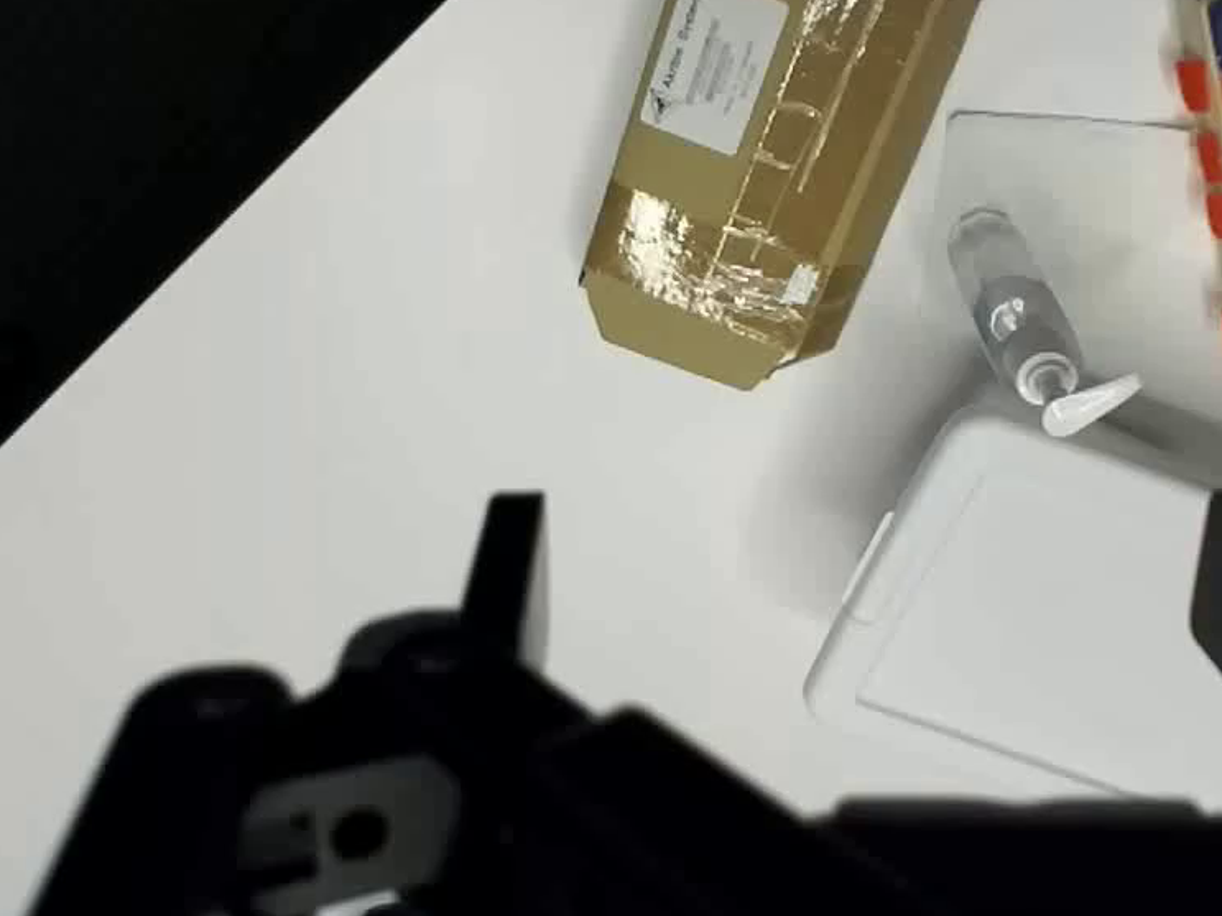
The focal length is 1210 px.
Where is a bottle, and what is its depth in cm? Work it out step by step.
Location: (1022, 319)
Opposite edges: (985, 355), (1057, 297)
Size in the image = sqrt((1057 - 985)^2 + (355 - 297)^2) = 92 px
True size ≈ 4.4 cm
Depth = focal length * true size / size in the image = 1210 * 4.4 / 92 = 57.9 cm
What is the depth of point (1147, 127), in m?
0.62
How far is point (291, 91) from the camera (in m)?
1.44
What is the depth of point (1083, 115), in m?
0.62
